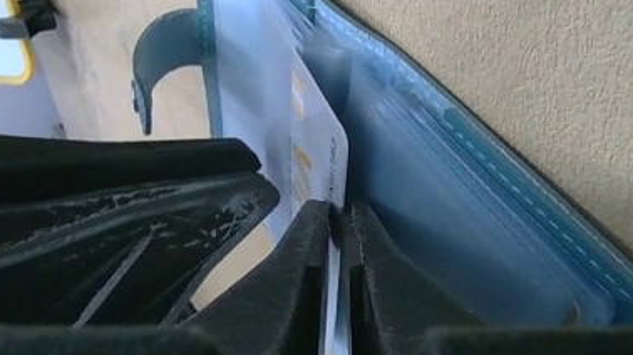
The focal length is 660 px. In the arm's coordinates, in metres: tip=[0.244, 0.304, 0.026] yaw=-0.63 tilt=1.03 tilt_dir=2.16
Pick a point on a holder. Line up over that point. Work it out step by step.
Holder: pixel (498, 186)
Where the gripper would land: (390, 189)
Error right in the image ≈ 0.035 m
Error up in the image ≈ 0.025 m
Image right, in the arm's axes = (cos(yaw), sin(yaw)) = (cos(-0.63), sin(-0.63)) = (0.808, -0.589)
Image up, in the arm's axes = (-sin(yaw), cos(yaw)) = (0.589, 0.808)
Move = error right * image right + error up * image up = 0.035 * (0.808, -0.589) + 0.025 * (0.589, 0.808) = (0.043, 0.000) m
New position = tip + move = (0.244, 0.304) + (0.043, 0.000) = (0.287, 0.304) m
Length of the move = sqrt(0.043^2 + 0.000^2) = 0.043 m
Lined up already (within 0.02 m)? 0.043 >= 0.02, so no
